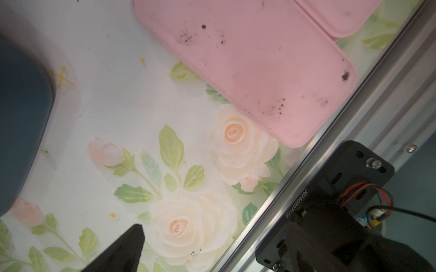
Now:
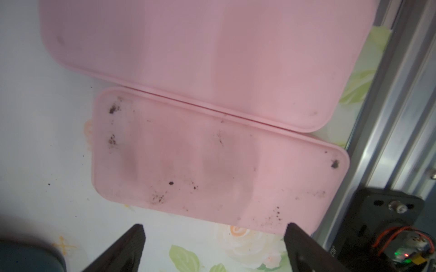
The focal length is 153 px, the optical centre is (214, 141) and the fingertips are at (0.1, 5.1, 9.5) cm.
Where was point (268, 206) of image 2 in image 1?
[276, 94]
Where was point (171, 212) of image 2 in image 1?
[190, 61]
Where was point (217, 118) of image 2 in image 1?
out of view
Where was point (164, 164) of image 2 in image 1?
[206, 4]
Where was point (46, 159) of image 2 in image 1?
out of view
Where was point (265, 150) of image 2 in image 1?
[296, 33]
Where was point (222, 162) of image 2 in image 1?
[256, 25]
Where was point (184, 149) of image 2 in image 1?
out of view
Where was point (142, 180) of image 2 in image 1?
[180, 11]
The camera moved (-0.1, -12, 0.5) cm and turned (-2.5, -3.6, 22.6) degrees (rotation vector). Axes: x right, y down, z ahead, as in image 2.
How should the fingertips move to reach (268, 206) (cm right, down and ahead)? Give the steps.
In image 1: (276, 94)
Lens distortion: small
Without the rotation = (276, 94) rotated by (2.5, 3.6, -22.6) degrees = (263, 62)
Disparity in y = 62 - 206 = -144 px
Pixels from centre = 62 - 141 = -79 px
Depth = (focal length × move down - pixels from centre × move ahead) / disparity = (153 × (-12) - (-79) × 0.5) / (-144) = (-1836 - (-39.5)) / (-144) = -1796.5 / (-144) = 12.5 cm
Right of the camera ≈ 4.4 cm
Down from the camera ≈ 5.0 cm
From the fingertips = (right, down, depth) - fingertips = (4.4, 5.0, 12.5) - (0.1, 5.1, 9.5) = (4.3, -0.1, 3.0) cm
Between the fingers? no
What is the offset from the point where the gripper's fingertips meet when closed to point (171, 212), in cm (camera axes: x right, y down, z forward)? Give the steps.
In image 1: (190, 61)
Lens distortion: small
Without the rotation = (190, 61) rotated by (2.5, 3.6, -22.6) degrees = (169, 67)
Disparity in y = 67 - 212 = -145 px
Pixels from centre = 67 - 141 = -74 px
Depth = (focal length × move down - pixels from centre × move ahead) / disparity = (153 × (-12) - (-74) × 0.5) / (-145) = (-1836 - (-37)) / (-145) = -1799 / (-145) = 12.4 cm
Right of the camera ≈ -3.4 cm
Down from the camera ≈ 5.4 cm
From the fingertips = (right, down, depth) - fingertips = (-3.4, 5.4, 12.4) - (0.1, 5.1, 9.5) = (-3.5, 0.3, 2.9) cm
Between the fingers? no
